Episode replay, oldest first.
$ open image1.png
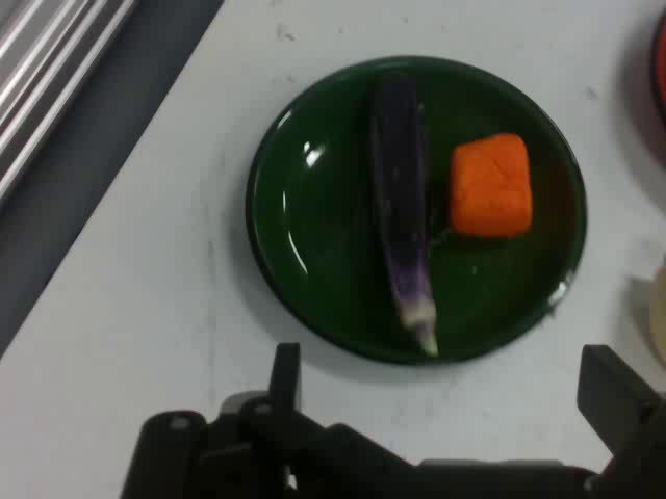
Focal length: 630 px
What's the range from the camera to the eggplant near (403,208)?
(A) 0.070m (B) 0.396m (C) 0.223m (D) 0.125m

B

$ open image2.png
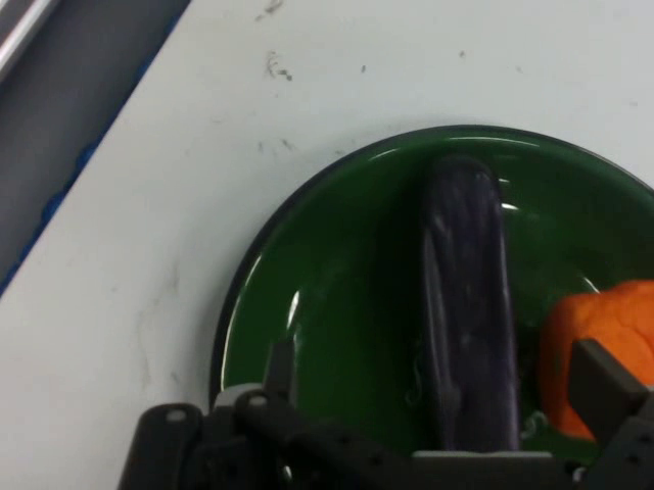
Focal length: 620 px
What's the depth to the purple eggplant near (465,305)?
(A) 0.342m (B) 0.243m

B

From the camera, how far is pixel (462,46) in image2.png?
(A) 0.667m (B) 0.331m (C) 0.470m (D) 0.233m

B

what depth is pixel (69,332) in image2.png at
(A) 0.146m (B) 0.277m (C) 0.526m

B

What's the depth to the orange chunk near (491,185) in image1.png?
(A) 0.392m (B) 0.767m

A

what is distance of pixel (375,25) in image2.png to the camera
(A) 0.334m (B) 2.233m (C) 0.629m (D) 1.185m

A

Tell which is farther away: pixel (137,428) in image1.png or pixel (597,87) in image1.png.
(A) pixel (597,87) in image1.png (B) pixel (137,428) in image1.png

A

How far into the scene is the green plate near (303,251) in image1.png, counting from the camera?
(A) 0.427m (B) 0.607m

A

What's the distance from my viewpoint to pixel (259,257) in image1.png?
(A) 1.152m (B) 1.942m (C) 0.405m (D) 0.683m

C

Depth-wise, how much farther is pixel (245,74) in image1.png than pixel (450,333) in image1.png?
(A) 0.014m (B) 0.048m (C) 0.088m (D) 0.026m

C

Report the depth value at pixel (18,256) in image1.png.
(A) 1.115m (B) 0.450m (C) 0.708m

B

